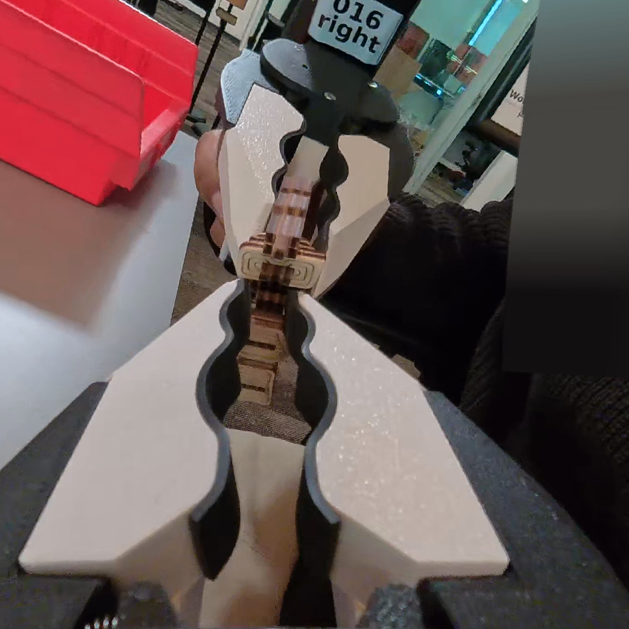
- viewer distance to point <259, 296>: 14.7 cm
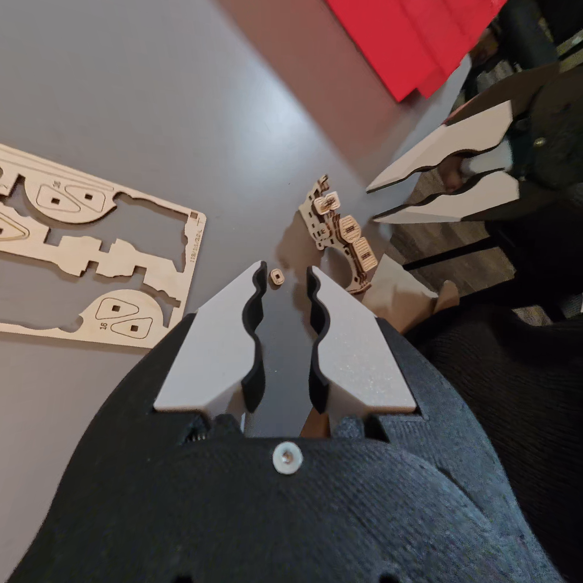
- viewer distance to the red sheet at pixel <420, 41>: 24.2 cm
